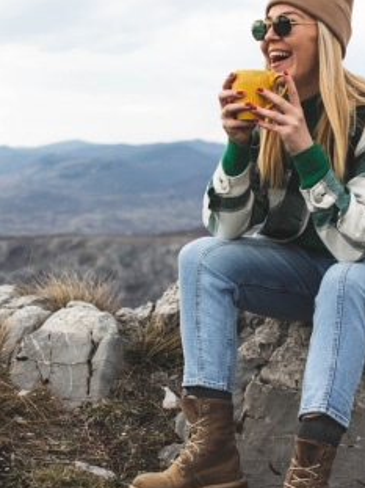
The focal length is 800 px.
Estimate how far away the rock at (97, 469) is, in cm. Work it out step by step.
Edge pixels: (73, 463), (115, 477)
Actual size ~ 21.0 cm
Size in pixels = sqrt((115 - 73)**2 + (477 - 463)**2) = 44 px
Distance from the camera = focal length * actual size / size in pixels = 800 * 21.0 / 44 = 381.8 cm
